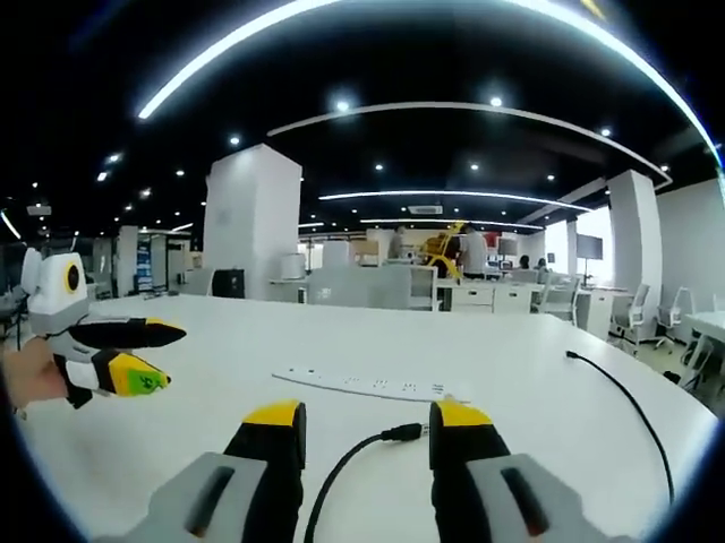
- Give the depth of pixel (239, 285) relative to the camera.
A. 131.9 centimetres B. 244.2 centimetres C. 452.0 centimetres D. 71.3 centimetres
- B. 244.2 centimetres
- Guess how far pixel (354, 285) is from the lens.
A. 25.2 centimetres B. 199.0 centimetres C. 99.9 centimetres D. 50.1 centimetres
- C. 99.9 centimetres
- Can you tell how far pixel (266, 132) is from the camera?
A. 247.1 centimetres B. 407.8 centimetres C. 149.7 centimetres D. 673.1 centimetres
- A. 247.1 centimetres
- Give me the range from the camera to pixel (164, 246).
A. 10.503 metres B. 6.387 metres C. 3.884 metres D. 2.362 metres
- B. 6.387 metres
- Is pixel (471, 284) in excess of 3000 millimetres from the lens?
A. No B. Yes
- A. No
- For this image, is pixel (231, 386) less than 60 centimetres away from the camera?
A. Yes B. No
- A. Yes
